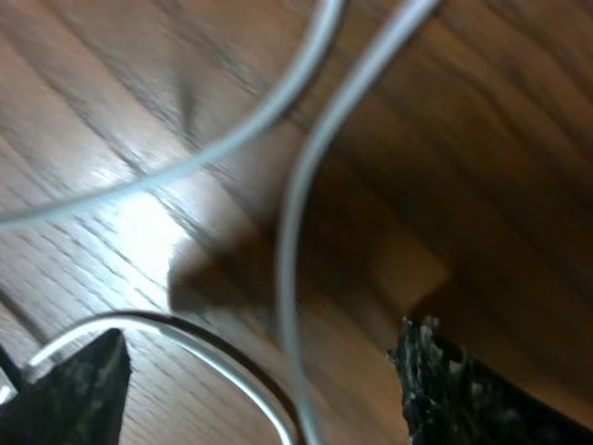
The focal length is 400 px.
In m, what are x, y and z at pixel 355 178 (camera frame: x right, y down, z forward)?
(0.012, -0.009, 0.089)

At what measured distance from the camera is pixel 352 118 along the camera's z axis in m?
0.085

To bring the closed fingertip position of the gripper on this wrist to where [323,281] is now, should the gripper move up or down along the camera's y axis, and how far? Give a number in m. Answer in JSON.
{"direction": "up", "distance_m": 0.020}

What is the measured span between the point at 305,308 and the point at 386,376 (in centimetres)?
2.7

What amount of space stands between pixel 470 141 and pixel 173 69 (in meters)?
0.064

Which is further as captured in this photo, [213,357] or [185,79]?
[213,357]

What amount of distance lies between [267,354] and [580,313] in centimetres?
7.2

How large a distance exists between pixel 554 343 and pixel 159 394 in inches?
4.09

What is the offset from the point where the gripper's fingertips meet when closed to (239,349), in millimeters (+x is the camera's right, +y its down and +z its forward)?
(-5, 0, 13)

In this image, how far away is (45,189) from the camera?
9.8 cm

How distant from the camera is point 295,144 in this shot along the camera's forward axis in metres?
0.088

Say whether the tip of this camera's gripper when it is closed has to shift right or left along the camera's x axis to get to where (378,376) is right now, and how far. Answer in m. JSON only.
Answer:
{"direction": "right", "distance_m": 0.031}

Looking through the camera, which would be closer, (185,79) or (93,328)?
(185,79)

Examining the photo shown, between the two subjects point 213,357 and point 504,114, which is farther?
point 213,357

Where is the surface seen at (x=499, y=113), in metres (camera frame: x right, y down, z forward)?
(0.039, -0.021, 0.082)

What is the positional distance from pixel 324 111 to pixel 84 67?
55 millimetres

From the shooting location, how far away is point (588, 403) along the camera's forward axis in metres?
0.101

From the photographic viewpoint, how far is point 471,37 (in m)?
0.078

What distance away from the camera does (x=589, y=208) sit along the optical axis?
86 millimetres

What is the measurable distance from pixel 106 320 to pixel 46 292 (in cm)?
2.0

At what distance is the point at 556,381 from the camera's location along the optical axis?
100 mm

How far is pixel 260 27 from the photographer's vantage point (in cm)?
8.0

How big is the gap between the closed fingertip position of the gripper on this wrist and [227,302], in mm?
18

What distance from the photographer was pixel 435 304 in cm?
9.7

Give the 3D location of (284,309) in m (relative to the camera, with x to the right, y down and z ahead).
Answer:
(-0.003, 0.022, 0.102)
